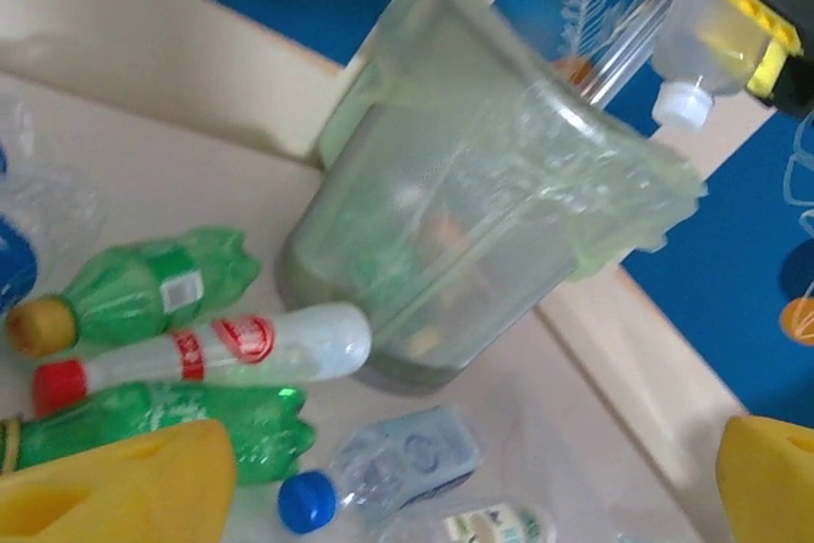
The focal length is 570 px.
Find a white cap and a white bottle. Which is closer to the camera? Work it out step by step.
White cap: at (682, 105), depth ≈ 34.4 cm
White bottle: at (314, 344), depth ≈ 39.3 cm
Compare the depths: 34.4 < 39.3
Answer: white cap
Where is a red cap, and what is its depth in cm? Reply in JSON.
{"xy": [60, 382], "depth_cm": 28.7}
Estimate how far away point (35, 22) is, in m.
0.494
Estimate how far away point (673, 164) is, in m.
0.395
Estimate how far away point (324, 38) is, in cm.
64.2
